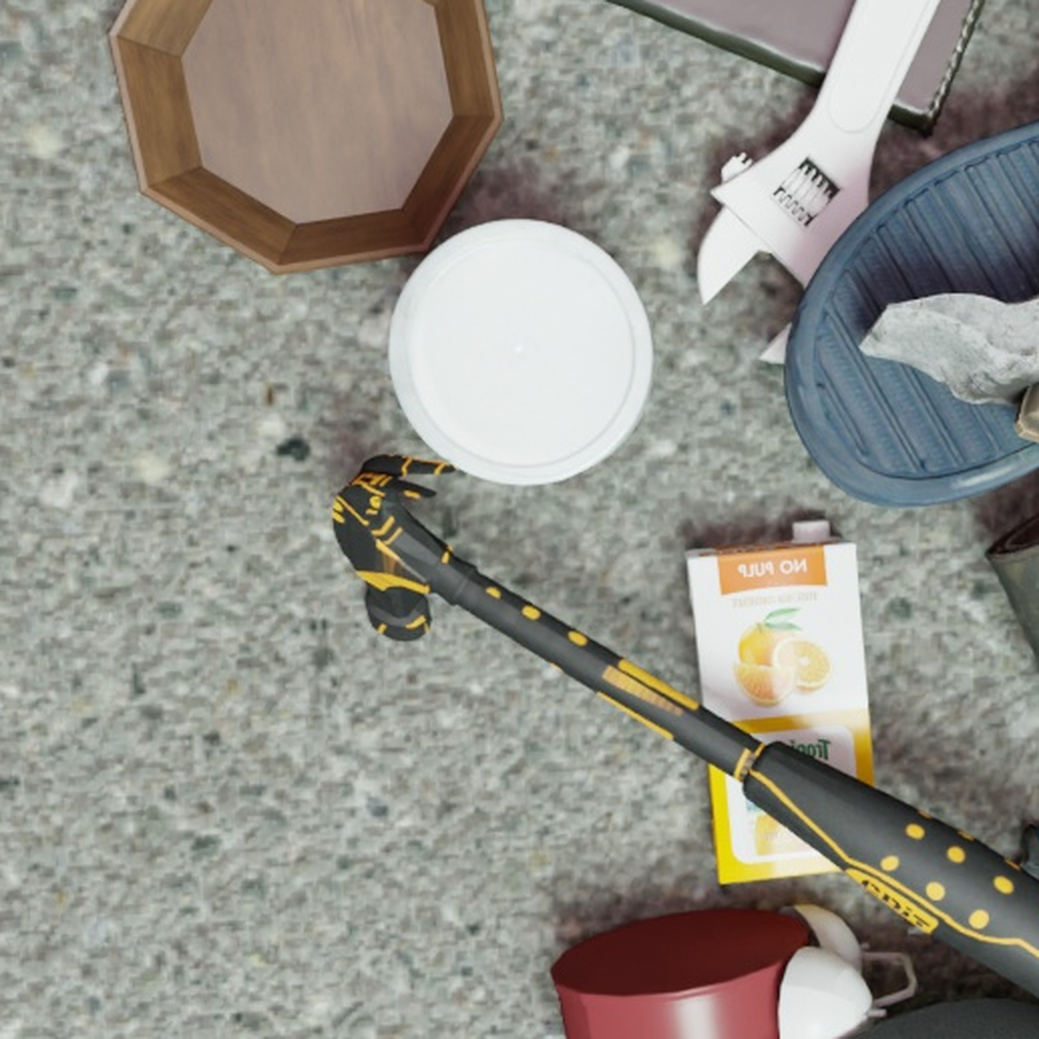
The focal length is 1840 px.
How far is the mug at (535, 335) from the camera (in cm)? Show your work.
Opposite edges: (519, 218), (519, 485)
True size ≈ 8.8 cm
Size in the image = 485 - 218 = 267 px
Distance = focal length * true size / size in the image = 1840 * 8.8 / 267 = 60.6 cm
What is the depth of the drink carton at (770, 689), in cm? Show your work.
Opposite edges: (795, 522), (831, 872)
True size ≈ 12.7 cm
Size in the image = sqrt((831 - 795)^2 + (872 - 522)^2) = 352 px
Distance = focal length * true size / size in the image = 1840 * 12.7 / 352 = 66.4 cm
